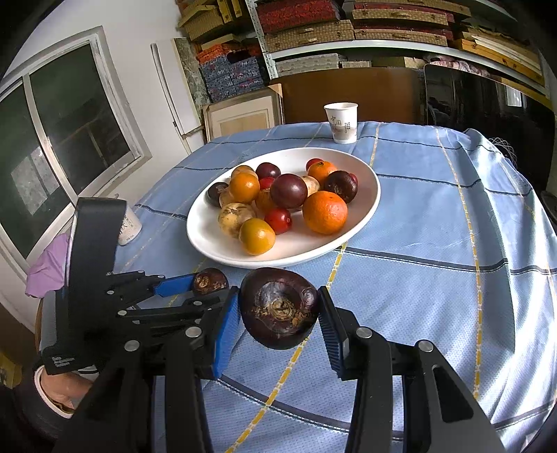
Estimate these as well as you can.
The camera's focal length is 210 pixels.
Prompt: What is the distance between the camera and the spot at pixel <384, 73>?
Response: about 79.7 centimeters

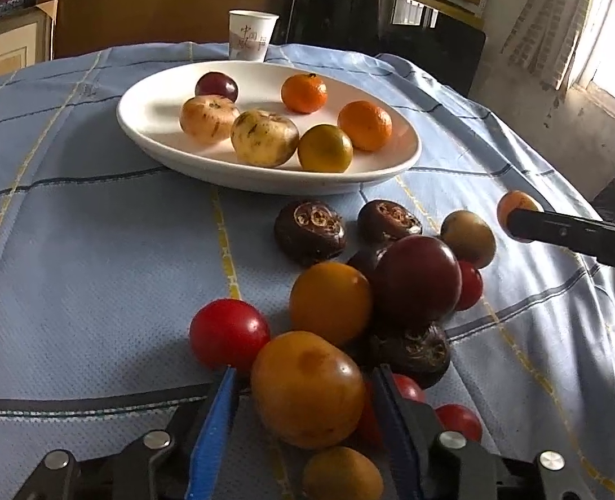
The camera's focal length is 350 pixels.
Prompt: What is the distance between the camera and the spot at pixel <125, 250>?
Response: about 17.4 centimeters

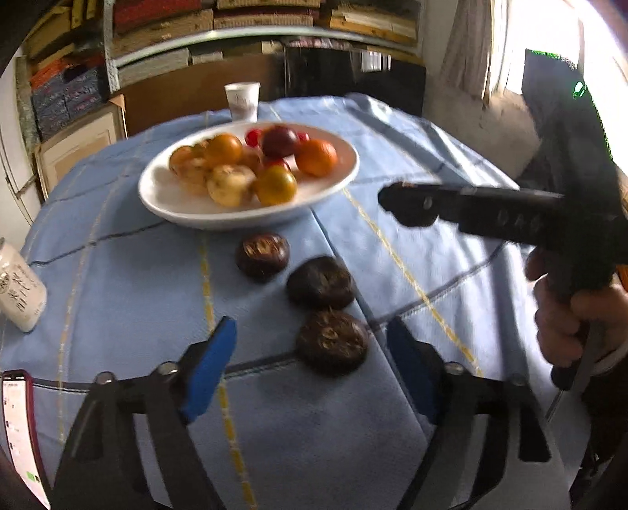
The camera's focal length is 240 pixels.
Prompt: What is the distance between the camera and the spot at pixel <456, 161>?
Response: about 35.0 centimeters

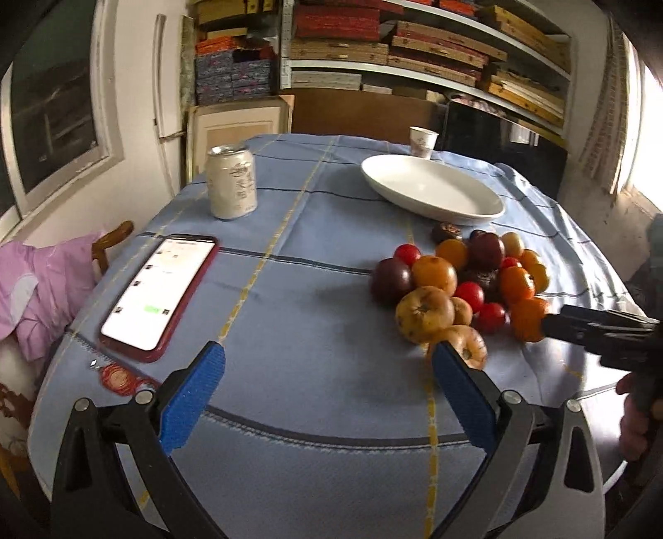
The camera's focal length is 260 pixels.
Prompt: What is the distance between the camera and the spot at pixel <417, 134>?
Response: about 53.9 centimeters

